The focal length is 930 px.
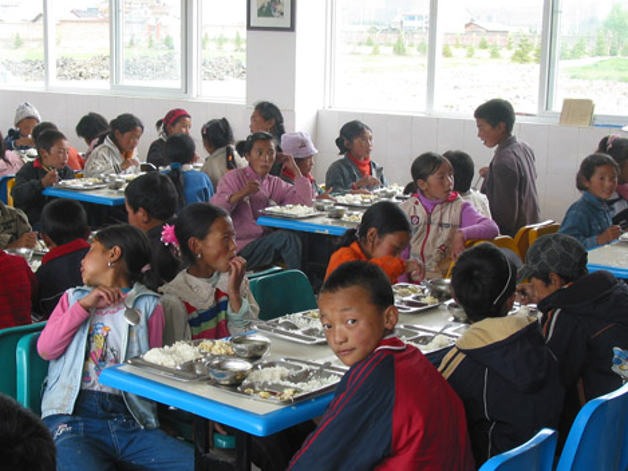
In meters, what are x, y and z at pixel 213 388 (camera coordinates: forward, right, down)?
(2.67, -0.29, 0.44)

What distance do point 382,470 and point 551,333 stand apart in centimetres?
132

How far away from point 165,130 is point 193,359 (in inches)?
215

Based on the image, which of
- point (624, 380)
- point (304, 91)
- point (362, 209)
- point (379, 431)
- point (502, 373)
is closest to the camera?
point (379, 431)

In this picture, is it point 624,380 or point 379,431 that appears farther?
point 624,380

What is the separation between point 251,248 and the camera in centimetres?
610

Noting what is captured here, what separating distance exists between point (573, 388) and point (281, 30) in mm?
6389

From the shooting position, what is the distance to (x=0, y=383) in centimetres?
300

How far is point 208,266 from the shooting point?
3.53 m

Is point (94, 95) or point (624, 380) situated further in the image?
point (94, 95)

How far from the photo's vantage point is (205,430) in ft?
9.15

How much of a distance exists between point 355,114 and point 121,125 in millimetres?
2508

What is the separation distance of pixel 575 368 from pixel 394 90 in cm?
607

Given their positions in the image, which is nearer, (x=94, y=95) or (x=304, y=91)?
(x=304, y=91)

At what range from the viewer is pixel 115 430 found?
2981 mm

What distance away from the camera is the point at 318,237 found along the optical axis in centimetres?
628

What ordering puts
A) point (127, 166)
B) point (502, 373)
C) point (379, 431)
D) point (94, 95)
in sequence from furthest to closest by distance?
1. point (94, 95)
2. point (127, 166)
3. point (502, 373)
4. point (379, 431)

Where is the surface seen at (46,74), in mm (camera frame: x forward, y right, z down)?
(11626, -3355, -2022)

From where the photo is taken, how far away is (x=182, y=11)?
10271 millimetres

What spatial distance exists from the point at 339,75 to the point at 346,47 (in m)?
0.29

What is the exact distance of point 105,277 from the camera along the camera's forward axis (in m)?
3.08

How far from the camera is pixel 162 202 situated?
14.7 feet

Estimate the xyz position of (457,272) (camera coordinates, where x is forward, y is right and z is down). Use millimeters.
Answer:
(3051, 467, 120)
